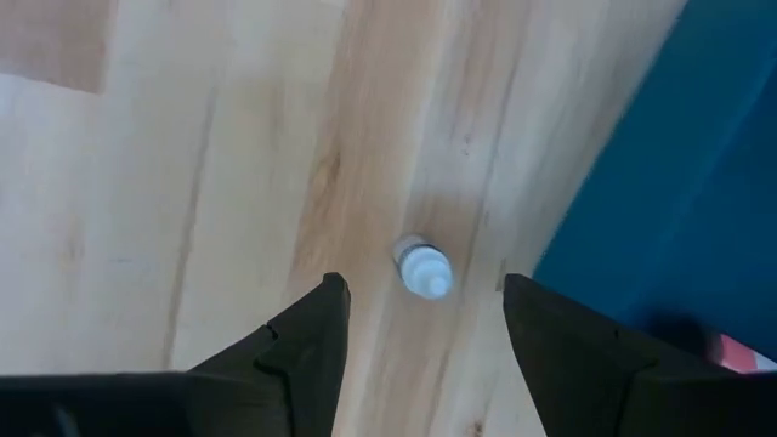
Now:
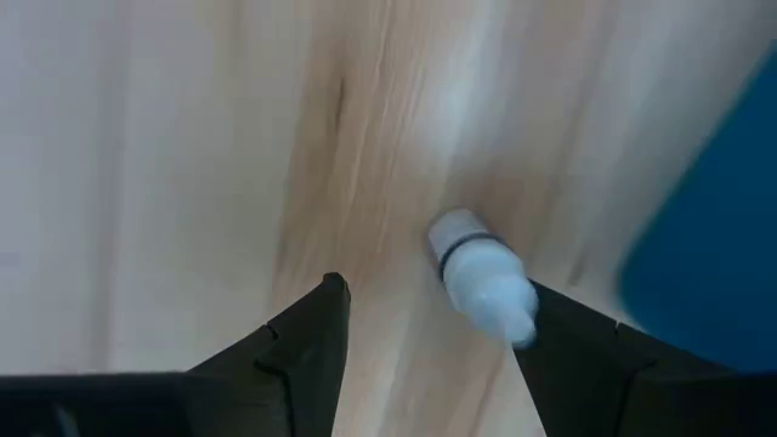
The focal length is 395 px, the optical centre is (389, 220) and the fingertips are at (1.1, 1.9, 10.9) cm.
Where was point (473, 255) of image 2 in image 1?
[425, 265]
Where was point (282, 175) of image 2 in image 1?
[297, 210]
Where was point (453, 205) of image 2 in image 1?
[410, 231]
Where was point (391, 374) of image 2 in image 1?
[370, 354]
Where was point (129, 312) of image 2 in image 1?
[194, 300]
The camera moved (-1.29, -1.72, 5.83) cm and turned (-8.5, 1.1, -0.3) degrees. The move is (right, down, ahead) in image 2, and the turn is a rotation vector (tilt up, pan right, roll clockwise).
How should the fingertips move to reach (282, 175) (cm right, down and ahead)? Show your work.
Same point in image 1: (297, 210)
Lens distortion: small
Without the rotation = (297, 210) rotated by (8.5, -1.1, 0.3) degrees = (288, 150)
Shift in y = 150 − 175 = -25 px
Pixels from centre = 150 − 220 = -70 px
Depth = (focal length × move down − pixels from centre × move ahead) ÷ shift = (395 × (-1.72) − (-70) × 5.83) ÷ (-25) = (-679.4 − (-408.1)) ÷ (-25) = -271.3 ÷ (-25) = 10.9 cm
Right of the camera = (x − centre x) × depth ÷ focal length = (282 − 389) × 10.9 ÷ 395 = -3.0 cm
Down from the camera = (y − centre y) × depth ÷ focal length = (175 − 220) × 10.9 ÷ 395 = -1.2 cm
From the fingertips = (right, down, depth) − fingertips = (-3.0, -1.2, 10.9) − (1.1, 1.9, 10.9) = (-4.1, -3.1, 0.0) cm
If I closed now, would that point be between the fingertips? no
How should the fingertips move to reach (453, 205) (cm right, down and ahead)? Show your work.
Same point in image 1: (410, 231)
Lens distortion: small
Without the rotation = (410, 231) rotated by (8.5, -1.1, 0.3) degrees = (403, 172)
Shift in x = 403 − 453 = -50 px
Pixels from centre = 403 − 389 = 14 px
Depth = (focal length × move right − pixels from centre × move ahead) ÷ shift = (395 × (-1.29) − 14 × 5.83) ÷ (-50) = (-509.55 − 81.62) ÷ (-50) = -591.17 ÷ (-50) = 11.8 cm
Right of the camera = (x − centre x) × depth ÷ focal length = (453 − 389) × 11.8 ÷ 395 = 1.9 cm
Down from the camera = (y − centre y) × depth ÷ focal length = (205 − 220) × 11.8 ÷ 395 = -0.4 cm
From the fingertips = (right, down, depth) − fingertips = (1.9, -0.4, 11.8) − (1.1, 1.9, 10.9) = (0.8, -2.3, 0.9) cm
If I closed now, would that point be between the fingertips? no
